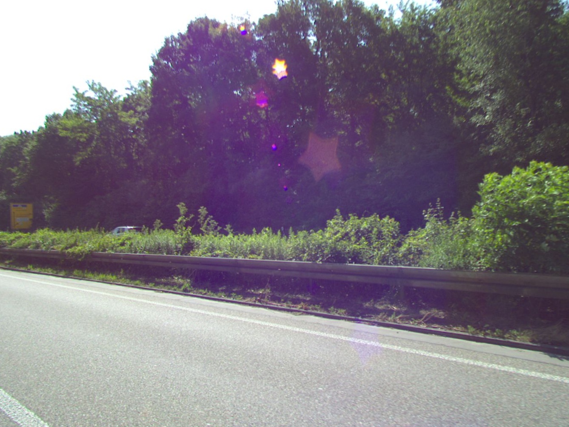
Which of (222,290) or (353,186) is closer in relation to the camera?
(222,290)

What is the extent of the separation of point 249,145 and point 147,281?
26579 mm

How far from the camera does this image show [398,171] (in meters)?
25.1

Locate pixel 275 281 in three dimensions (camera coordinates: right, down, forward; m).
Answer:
(-0.19, 1.46, 9.44)

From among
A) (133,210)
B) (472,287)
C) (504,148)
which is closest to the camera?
(472,287)

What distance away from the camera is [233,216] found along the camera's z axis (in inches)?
1401

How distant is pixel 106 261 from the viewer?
13.7 m

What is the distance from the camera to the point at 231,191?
36.3 m

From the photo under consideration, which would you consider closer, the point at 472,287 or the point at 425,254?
the point at 472,287

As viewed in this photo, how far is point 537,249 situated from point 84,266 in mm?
13539

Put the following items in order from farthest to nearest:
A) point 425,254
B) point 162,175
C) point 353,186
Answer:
point 162,175
point 353,186
point 425,254

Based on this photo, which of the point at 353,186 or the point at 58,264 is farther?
the point at 353,186

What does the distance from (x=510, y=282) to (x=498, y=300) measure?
1.09 ft

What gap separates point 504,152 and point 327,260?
16.0 metres

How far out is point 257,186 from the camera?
31.2 m

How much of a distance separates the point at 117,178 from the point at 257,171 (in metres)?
27.3

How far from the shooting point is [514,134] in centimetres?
2123

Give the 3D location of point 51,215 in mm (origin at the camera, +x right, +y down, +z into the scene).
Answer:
(-32345, 354, 59666)

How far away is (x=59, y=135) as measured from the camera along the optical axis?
5509 centimetres

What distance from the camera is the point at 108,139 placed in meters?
55.5

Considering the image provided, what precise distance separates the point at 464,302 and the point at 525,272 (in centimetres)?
140

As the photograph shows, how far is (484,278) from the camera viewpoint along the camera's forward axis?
19.3ft

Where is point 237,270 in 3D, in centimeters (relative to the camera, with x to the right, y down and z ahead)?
(-103, 124, 942)
